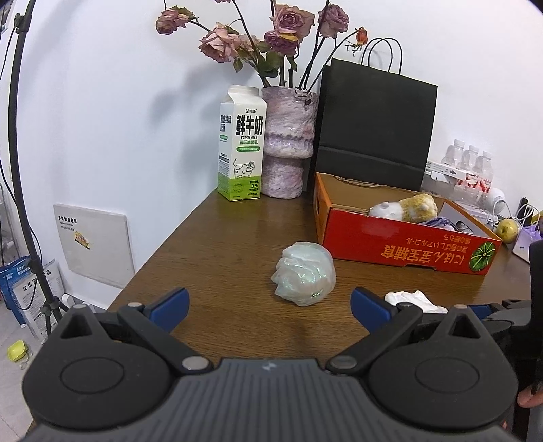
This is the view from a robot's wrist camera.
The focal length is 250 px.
The depth of the spot at pixel (355, 359) is 6.1 cm.
In the depth comparison of the iridescent bag located at (303, 273) and the bench located at (217, 245), the closer one is the iridescent bag.
The depth of the milk carton located at (242, 143) is 46.1 cm.
Of the pair the spot at pixel (252, 225) and the spot at pixel (371, 222), the one farther out is the spot at pixel (252, 225).
The iridescent bag located at (303, 273) lies at a distance from the bench located at (217, 245) of about 16.0 cm.
Relative to the camera, the spot at pixel (157, 62) sits at a depth of 54.0 cm.
